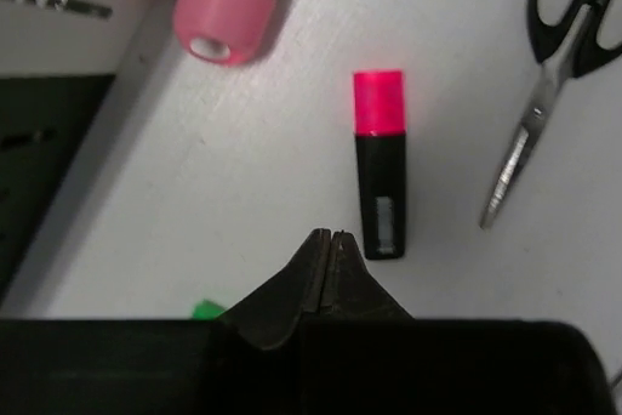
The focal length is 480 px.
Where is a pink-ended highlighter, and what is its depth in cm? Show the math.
Pixel: (378, 90)
Edges: (378, 70), (384, 258)
Size in pixels = √((384 - 378)² + (258 - 70)²) = 188 px
Real size ≈ 10.2 cm
Depth = focal length × real size / size in pixels = 480 × 10.2 / 188 = 26.0 cm
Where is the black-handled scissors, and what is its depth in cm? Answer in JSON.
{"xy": [586, 56], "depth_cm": 24.8}
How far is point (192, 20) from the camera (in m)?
0.213
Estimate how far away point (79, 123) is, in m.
0.249
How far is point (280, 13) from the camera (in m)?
0.249
